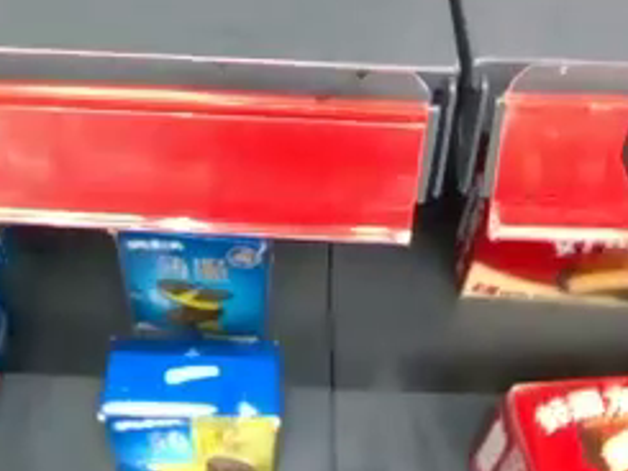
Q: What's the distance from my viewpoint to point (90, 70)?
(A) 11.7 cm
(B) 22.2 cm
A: (B) 22.2 cm
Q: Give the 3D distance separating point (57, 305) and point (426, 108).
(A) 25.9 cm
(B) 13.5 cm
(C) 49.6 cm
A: (C) 49.6 cm
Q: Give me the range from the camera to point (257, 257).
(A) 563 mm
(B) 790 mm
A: (A) 563 mm
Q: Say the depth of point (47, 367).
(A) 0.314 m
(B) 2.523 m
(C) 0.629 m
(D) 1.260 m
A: (C) 0.629 m
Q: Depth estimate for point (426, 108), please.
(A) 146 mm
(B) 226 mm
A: (B) 226 mm
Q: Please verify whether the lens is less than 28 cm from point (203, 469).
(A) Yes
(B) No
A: (B) No
